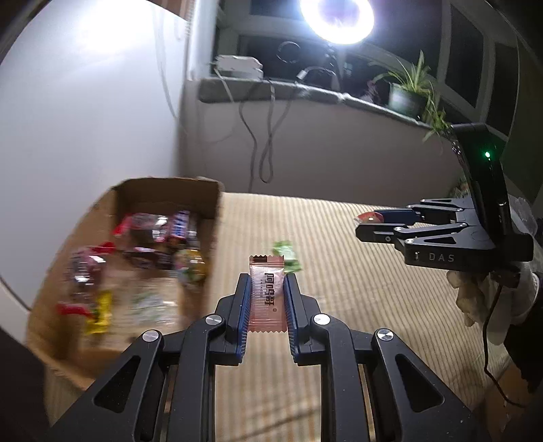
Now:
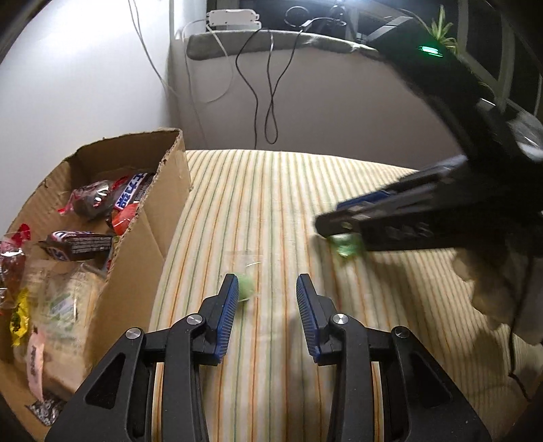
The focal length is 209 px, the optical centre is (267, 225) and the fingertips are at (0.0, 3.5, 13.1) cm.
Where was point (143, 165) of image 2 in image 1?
[182, 203]
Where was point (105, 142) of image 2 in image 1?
[151, 180]
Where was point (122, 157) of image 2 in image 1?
[165, 195]
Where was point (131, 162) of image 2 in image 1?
[172, 199]
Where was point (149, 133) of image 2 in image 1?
[194, 180]
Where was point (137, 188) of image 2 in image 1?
[188, 222]
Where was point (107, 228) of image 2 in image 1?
[164, 248]
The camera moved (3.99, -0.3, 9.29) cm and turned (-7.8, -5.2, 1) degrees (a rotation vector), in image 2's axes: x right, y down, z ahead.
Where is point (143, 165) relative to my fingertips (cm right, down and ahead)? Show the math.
In image 1: (182, 203)
Lens distortion: too large to triangulate
Depth: about 19.0 cm
Right of the camera: about -13.4 cm
Down from the camera: about -6.4 cm
From the fingertips = (right, down, depth) - fingertips = (-13.4, -6.4, 19.0) - (0.0, 3.5, 13.1) = (-13.4, -9.9, 5.9) cm
Is that point where the fingertips would close? no
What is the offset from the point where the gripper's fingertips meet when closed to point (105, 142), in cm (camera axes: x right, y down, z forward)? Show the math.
In image 1: (151, 180)
Lens distortion: too large to triangulate
Depth: about 16.6 cm
Right of the camera: about -18.0 cm
Down from the camera: about -9.1 cm
From the fingertips = (right, down, depth) - fingertips = (-18.0, -9.1, 16.6) - (0.0, 3.5, 13.1) = (-18.0, -12.6, 3.5) cm
Is that point where the fingertips would close? no
